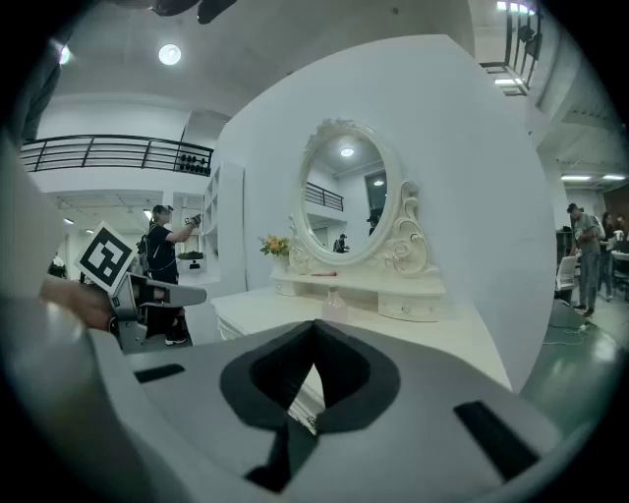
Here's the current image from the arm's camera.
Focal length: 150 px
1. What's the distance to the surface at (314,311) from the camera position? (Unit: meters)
0.480 m.
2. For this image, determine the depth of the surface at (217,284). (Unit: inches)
45.8 in.
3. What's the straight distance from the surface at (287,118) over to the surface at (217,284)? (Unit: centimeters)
148.4 cm.
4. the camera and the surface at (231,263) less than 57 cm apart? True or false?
False.
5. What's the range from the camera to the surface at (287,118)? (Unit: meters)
0.896 m.
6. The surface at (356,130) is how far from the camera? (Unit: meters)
0.512 m.
